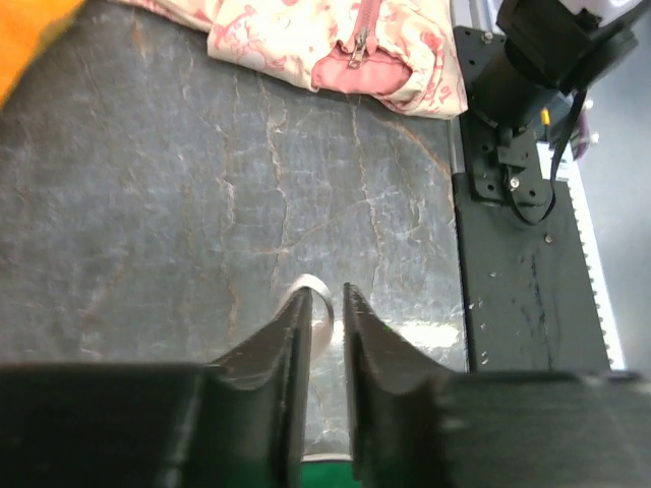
- Is the surface at (x=561, y=278) set back farther from the camera than the surface at (x=49, y=384)?
(a) No
(b) Yes
- b
- At what distance from the camera does the surface at (x=497, y=217) appear?
(a) 23.7 centimetres
(b) 46.9 centimetres
(c) 33.3 centimetres
- c
- In terms of depth, which comes first from the camera: the surface at (x=118, y=356) or the surface at (x=236, y=194)?
(a) the surface at (x=118, y=356)
(b) the surface at (x=236, y=194)
- a
- How far back from the lens is the surface at (x=446, y=93)?
(a) 8.5 centimetres
(b) 64.1 centimetres
(c) 16.6 centimetres
(d) 32.7 centimetres
- d
- Quick one: depth of the surface at (x=311, y=204)?
(a) 30.3 centimetres
(b) 55.1 centimetres
- a
